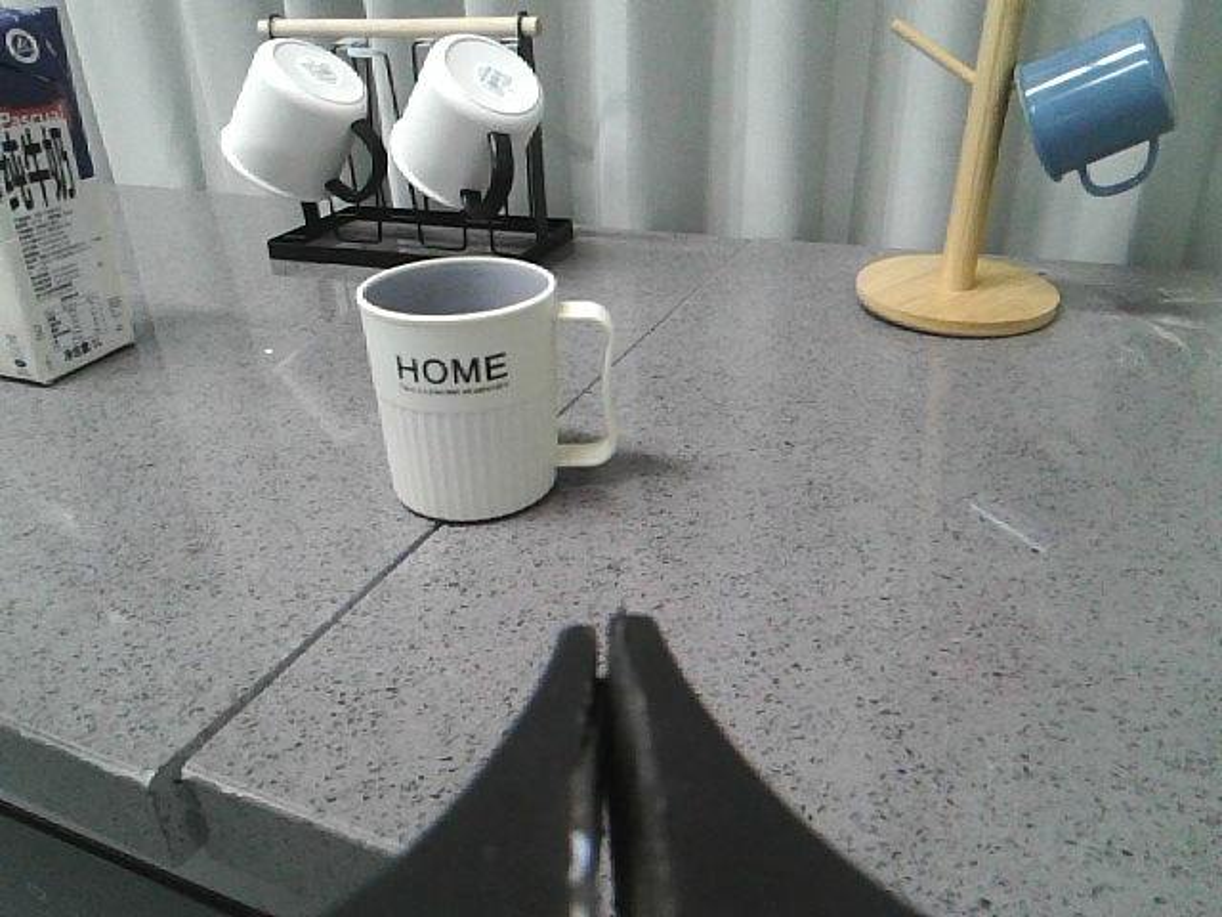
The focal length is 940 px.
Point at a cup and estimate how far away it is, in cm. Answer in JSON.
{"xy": [466, 390], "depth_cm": 37.3}
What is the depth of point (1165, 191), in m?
0.691
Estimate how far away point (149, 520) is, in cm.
41.9
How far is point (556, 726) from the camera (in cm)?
8.7
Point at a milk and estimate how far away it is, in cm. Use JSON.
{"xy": [58, 211], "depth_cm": 54.0}
